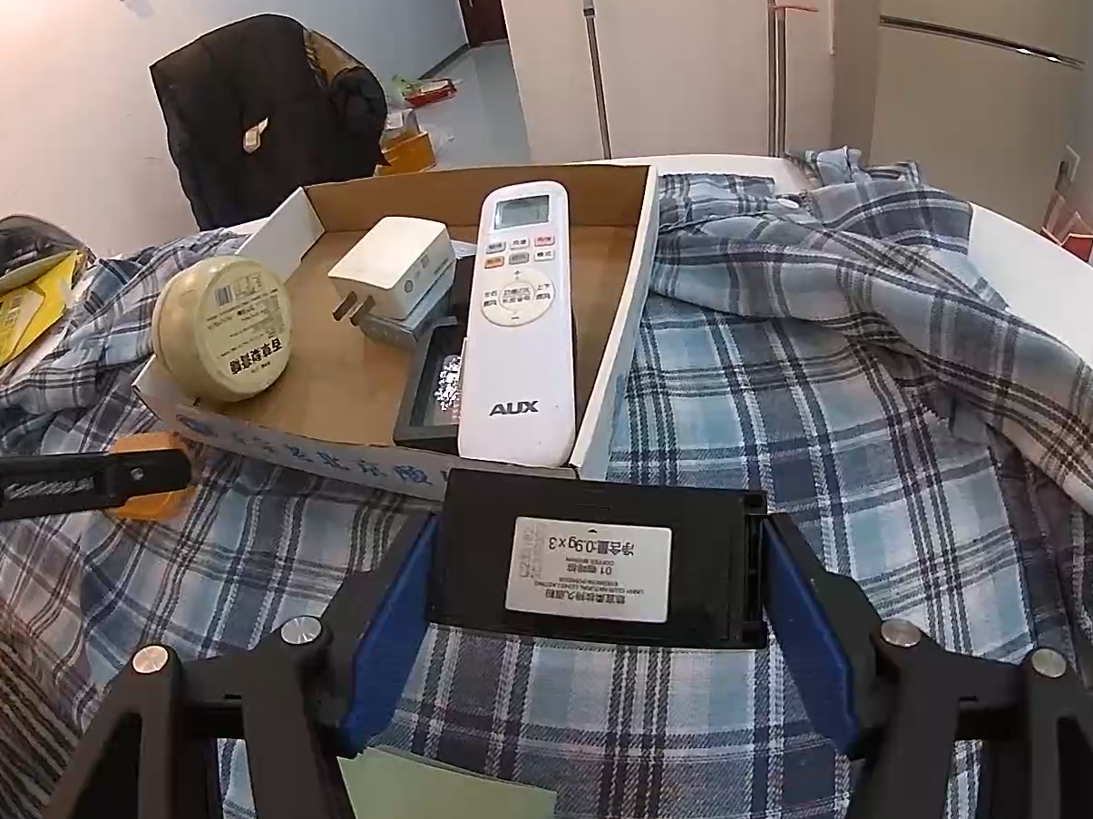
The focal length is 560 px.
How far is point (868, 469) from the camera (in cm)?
18.9
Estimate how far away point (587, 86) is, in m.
1.486
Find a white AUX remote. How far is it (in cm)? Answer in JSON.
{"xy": [518, 381], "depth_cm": 19.2}
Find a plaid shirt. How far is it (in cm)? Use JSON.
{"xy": [825, 353], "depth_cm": 23.1}
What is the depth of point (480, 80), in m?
3.044
